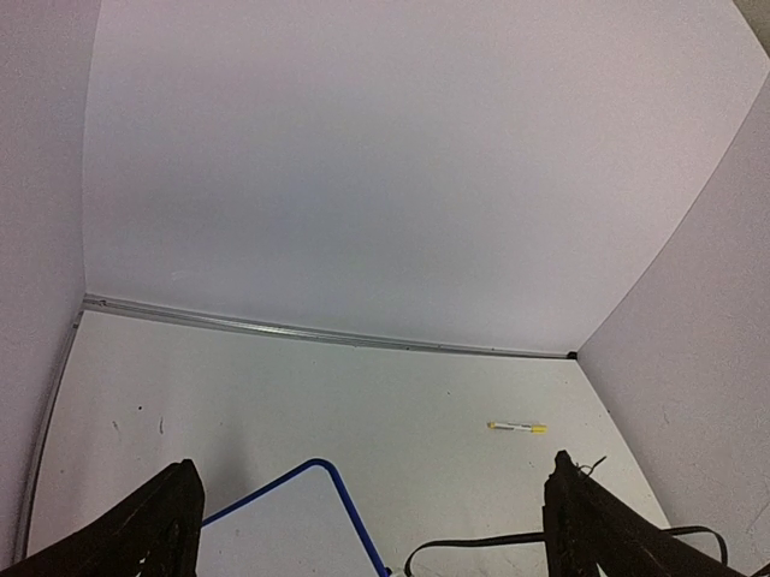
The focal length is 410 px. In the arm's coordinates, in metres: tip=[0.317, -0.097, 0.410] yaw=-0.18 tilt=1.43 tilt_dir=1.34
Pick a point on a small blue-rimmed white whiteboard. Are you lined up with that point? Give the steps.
Small blue-rimmed white whiteboard: pixel (297, 528)
Spot straight below the gripper: below the image
Error right in the image: about 0.066 m
Error up in the image: about 0.143 m
Image right, in the arm's axes = (cos(yaw), sin(yaw)) = (cos(-0.18), sin(-0.18)) = (0.984, -0.179)
Image up, in the arm's axes = (-sin(yaw), cos(yaw)) = (0.179, 0.984)
Move = error right * image right + error up * image up = 0.066 * (0.984, -0.179) + 0.143 * (0.179, 0.984) = (0.091, 0.129) m
Goal = tip + move = (0.317, -0.097) + (0.091, 0.129) = (0.408, 0.032) m
Length of the move = sqrt(0.091^2 + 0.129^2) = 0.158 m
Lined up (within 0.02 m)? 0.158 >= 0.02, so no
